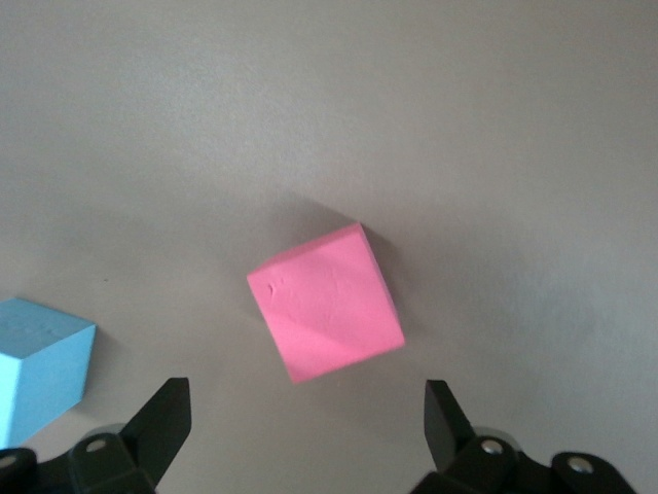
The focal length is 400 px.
How far into the scene is the spot at pixel (440, 411), counting from the camera (centimetres)?
12.6cm.
Find the depth of the spot at pixel (529, 144). Measure in centimetres.
23.2cm.
Which has the larger depth value, the spot at pixel (588, 410) or the spot at pixel (35, 468)?
The spot at pixel (588, 410).
please estimate depth for the spot at pixel (263, 190)
Measure in centimetres.
24.6cm.
Please report the distance between the lens and the spot at pixel (601, 462). Measure in centimetres.
9.5cm.
Camera-to-spot at pixel (262, 97) range (centimetres)?
23.8cm.
How far is the spot at pixel (601, 462) away from the spot at pixel (440, 411) (centimetres)?
4.4cm.
